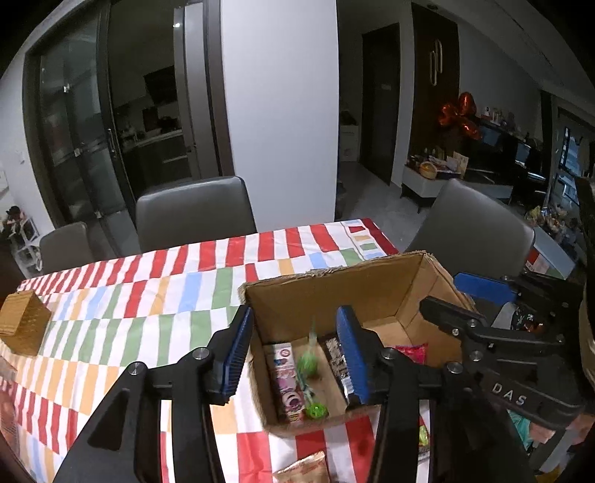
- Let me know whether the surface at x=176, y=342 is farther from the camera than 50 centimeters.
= No
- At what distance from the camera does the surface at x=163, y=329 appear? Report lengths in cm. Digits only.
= 34.7
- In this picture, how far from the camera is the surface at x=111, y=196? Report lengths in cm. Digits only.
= 116.7
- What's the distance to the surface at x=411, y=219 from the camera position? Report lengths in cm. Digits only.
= 198.8
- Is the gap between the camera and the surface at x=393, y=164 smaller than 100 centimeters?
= No
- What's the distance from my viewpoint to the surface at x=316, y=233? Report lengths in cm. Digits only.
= 56.1
